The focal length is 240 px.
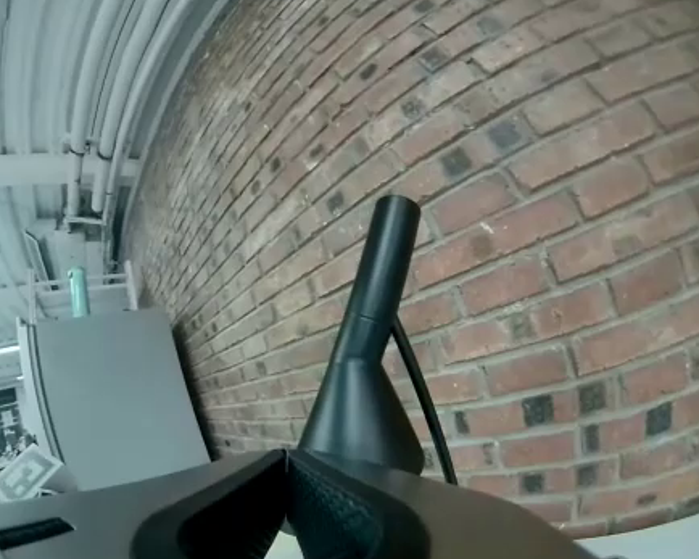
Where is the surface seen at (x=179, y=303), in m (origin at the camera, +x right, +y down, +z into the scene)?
(-0.680, 0.076, 0.831)

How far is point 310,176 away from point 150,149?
4.248 feet

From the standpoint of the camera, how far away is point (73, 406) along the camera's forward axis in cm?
35.9

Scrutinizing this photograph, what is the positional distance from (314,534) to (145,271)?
1550 millimetres

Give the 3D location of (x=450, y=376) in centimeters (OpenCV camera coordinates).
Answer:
(15.2, 13.5, 33.8)

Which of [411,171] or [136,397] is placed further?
[136,397]

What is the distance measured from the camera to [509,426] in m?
0.29

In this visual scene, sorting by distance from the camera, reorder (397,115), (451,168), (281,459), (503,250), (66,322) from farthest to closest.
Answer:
1. (66,322)
2. (397,115)
3. (451,168)
4. (503,250)
5. (281,459)

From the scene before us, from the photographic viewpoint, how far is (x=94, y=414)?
1.311ft

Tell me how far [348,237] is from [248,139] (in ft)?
1.35

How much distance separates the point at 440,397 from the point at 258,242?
491mm

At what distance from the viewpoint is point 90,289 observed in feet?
2.93

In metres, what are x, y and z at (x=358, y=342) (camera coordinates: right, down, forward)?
(0.008, 0.051, 0.199)

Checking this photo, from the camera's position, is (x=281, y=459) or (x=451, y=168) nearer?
(x=281, y=459)

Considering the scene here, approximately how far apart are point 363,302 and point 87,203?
6.750ft

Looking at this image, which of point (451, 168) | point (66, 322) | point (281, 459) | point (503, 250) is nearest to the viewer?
point (281, 459)

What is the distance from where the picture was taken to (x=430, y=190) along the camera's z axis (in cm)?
35.9

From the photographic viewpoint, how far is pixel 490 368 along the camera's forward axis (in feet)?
1.02

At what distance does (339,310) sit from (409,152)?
28.2 centimetres

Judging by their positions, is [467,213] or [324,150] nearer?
[467,213]

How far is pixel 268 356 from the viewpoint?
54.5cm

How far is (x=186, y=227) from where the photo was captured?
77.4 cm

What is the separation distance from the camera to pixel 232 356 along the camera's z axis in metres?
0.63
